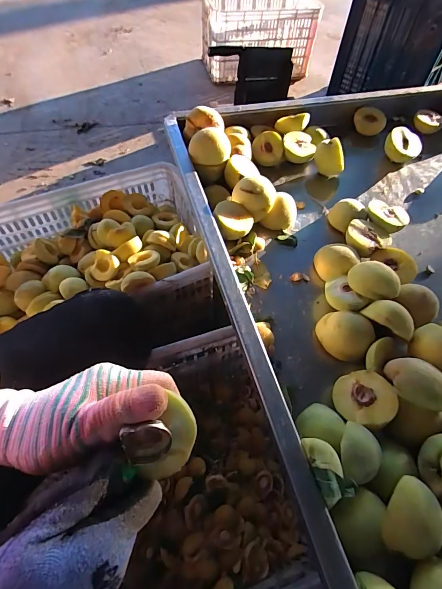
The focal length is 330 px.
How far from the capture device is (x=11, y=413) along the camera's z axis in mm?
226

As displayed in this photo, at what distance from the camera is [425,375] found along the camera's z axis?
33.4 cm

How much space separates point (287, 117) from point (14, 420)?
0.634 m

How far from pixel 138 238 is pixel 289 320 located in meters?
0.387

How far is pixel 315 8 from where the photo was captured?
1446 mm

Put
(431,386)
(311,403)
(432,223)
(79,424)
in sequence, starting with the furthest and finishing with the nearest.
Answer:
1. (432,223)
2. (311,403)
3. (431,386)
4. (79,424)

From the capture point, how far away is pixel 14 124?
1.363m

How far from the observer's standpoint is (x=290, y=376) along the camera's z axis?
391 millimetres

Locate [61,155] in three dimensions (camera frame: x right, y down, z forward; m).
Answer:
(-0.613, -0.535, 1.266)

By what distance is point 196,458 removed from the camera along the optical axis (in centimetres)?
56.3

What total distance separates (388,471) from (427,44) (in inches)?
46.14

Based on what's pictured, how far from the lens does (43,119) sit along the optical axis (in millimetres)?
1388

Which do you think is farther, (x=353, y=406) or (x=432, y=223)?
(x=432, y=223)

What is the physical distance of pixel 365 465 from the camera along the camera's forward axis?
0.296m

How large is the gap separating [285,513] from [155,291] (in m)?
0.438

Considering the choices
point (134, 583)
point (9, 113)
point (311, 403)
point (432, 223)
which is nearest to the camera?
point (311, 403)

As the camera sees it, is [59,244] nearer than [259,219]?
No

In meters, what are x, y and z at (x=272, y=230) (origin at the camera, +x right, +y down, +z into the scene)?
(0.081, -0.101, 0.520)

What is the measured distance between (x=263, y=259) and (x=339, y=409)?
231 mm

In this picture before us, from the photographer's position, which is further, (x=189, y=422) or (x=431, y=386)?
(x=431, y=386)

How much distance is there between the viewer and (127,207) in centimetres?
77.9

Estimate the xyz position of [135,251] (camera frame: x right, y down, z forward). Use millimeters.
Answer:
(-174, -87, 675)

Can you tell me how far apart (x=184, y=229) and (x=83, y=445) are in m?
0.619
